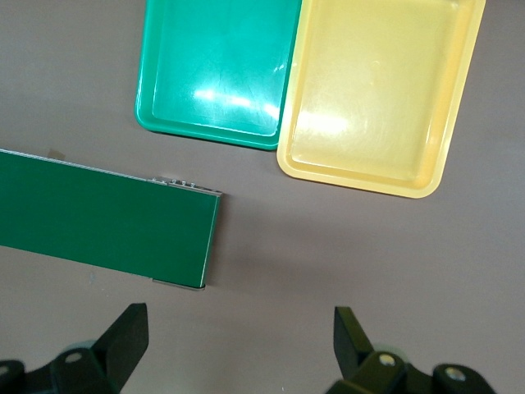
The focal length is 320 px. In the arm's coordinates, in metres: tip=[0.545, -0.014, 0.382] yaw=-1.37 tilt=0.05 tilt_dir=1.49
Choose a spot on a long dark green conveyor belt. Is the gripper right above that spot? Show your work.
Long dark green conveyor belt: pixel (107, 218)
Where the gripper would land: (266, 210)
Offset right in the image ≈ -0.245 m
Offset up in the image ≈ -0.001 m
Image right, in the arm's axes = (cos(yaw), sin(yaw)) = (cos(-1.37), sin(-1.37)) = (0.199, -0.980)
Image up, in the arm's axes = (-sin(yaw), cos(yaw)) = (0.980, 0.199)
Move = offset right × image right + offset up × image up = -0.245 × (0.199, -0.980) + (-0.001) × (0.980, 0.199) = (-0.050, 0.240) m
New position = tip + move = (0.545, -0.014) + (-0.050, 0.240) = (0.495, 0.226) m
Length of the move = √((-0.050)² + 0.240²) = 0.245 m
Lined up (within 0.02 m)? 0.245 ≥ 0.02, so no
